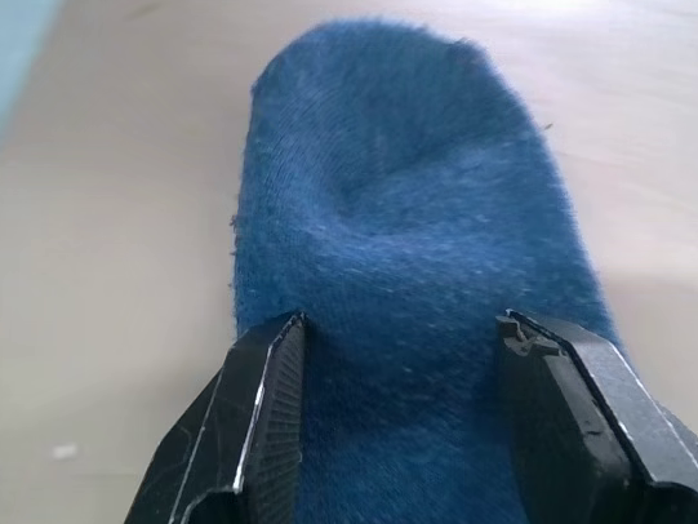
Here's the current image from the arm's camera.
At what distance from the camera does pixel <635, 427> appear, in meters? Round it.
0.06 meters
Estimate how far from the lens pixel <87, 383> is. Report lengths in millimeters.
111 millimeters
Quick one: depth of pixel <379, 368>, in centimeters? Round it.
10 centimeters
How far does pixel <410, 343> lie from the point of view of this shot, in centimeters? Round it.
10 centimeters
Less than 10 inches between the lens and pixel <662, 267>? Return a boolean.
True
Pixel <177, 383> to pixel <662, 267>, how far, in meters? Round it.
0.11 meters
